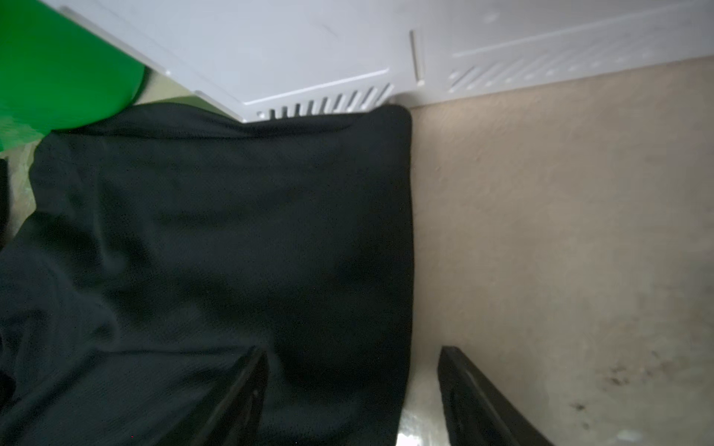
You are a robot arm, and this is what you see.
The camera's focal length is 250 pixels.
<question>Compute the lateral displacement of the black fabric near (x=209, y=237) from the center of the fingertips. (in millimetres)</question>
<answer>left: 80</answer>
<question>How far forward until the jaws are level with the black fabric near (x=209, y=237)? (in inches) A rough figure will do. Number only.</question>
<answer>2</answer>
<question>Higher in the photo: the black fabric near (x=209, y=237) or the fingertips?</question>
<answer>the black fabric near (x=209, y=237)</answer>
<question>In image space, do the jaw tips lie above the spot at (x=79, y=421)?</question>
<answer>yes</answer>
